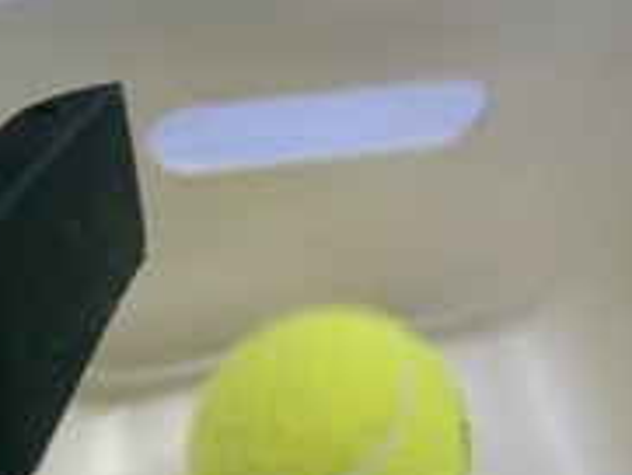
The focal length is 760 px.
the surface at (445, 26) observed depth ... 17 cm.
d_depth(the surface at (186, 291), the surface at (469, 50)) ... 6 cm.
the surface at (130, 347) depth estimate ... 25 cm.
range the surface at (445, 26) to the surface at (186, 291) ... 12 cm.
dist the surface at (130, 347) to the surface at (15, 218) ... 18 cm.
measured depth of the surface at (15, 218) ... 8 cm.
